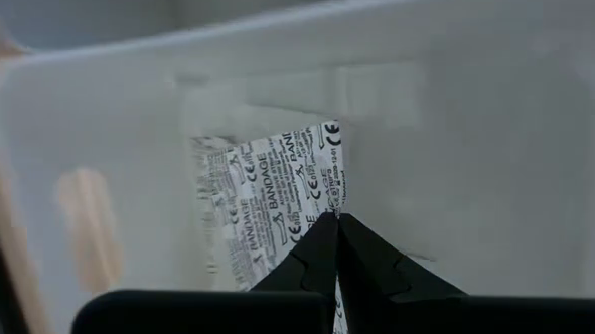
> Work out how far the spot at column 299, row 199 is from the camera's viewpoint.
12.0cm
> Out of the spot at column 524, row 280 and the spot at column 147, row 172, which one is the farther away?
The spot at column 147, row 172
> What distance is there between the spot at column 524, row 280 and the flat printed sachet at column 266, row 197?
10.8cm
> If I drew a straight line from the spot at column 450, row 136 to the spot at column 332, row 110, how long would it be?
4.9cm
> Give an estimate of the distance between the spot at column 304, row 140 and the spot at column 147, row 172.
13.7cm
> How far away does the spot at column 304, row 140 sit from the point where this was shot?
11.4cm
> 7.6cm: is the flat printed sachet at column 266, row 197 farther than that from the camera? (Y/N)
Y
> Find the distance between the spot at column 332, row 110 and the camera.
14.4cm
